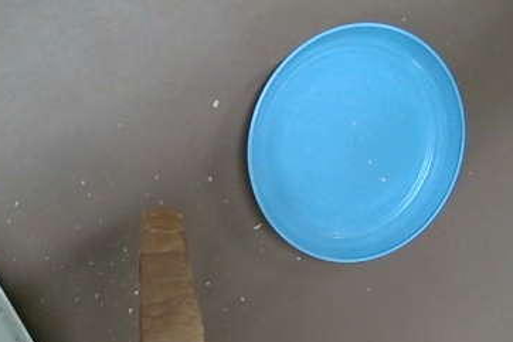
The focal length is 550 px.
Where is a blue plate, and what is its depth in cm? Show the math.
Pixel: (354, 153)
Endpoints: (356, 24), (356, 260)
Apparent size = 260 − 24 = 236 px
True size ≈ 19.7 cm
Depth = focal length × true size ÷ apparent size = 550 × 19.7 ÷ 236 = 45.9 cm
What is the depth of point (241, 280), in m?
0.49
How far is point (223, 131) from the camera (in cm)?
45.5
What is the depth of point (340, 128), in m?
0.47
